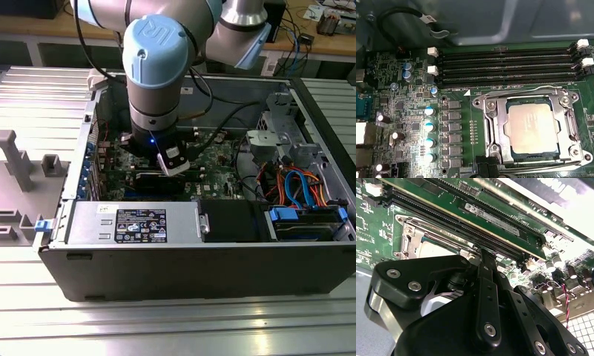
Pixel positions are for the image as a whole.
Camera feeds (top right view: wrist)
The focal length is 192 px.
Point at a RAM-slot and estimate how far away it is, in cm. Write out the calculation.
Location: (507, 61)
Edges: (438, 66), (568, 59)
Apparent span = sqrt((568 - 438)^2 + (66 - 59)^2) = 130 px
Real span ≈ 13.0 cm
Depth = focal length * real span / apparent span = 192 * 13.0 / 130 = 19.2 cm
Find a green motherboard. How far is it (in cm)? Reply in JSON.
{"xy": [413, 112], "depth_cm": 18.2}
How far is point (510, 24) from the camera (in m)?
0.18
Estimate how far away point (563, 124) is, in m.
0.17
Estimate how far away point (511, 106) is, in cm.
17.5
